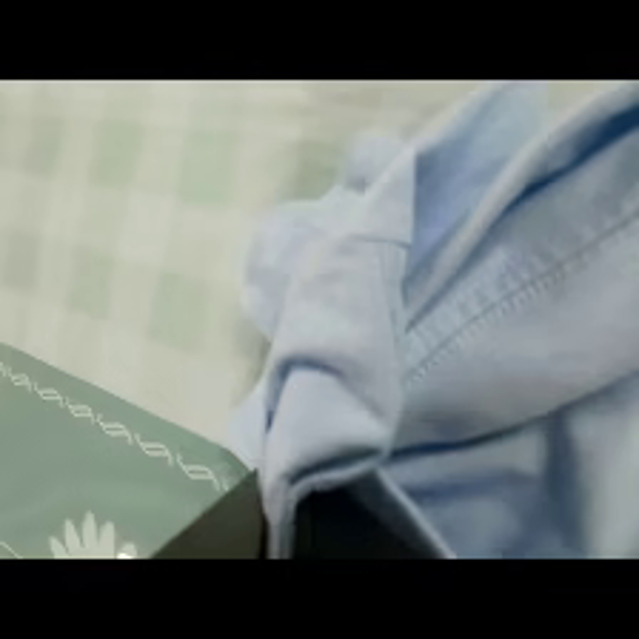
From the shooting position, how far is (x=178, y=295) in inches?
14.06

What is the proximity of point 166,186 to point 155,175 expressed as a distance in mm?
12

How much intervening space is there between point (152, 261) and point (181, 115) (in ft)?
0.265

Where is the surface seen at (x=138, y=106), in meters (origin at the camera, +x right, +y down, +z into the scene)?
(-0.080, -0.145, 0.379)

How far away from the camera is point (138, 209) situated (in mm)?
378

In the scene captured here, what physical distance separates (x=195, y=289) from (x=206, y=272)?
12 mm

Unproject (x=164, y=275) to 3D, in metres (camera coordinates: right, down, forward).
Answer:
(-0.063, -0.045, 0.364)

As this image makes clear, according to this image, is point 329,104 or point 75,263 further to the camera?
point 75,263

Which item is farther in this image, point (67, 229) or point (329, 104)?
point (67, 229)

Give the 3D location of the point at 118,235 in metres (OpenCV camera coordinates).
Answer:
(-0.094, -0.072, 0.388)

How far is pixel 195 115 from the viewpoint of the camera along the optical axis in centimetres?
35.1

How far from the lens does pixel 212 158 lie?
34.3 cm

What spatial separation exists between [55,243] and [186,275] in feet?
0.407

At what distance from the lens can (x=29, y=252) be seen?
1.456 ft

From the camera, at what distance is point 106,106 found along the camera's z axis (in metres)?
0.398

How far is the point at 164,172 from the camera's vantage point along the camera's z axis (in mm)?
366

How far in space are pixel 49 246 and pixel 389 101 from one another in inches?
9.86

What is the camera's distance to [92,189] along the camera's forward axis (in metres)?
0.404

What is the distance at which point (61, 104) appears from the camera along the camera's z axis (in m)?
0.426

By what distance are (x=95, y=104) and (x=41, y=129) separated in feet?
0.190
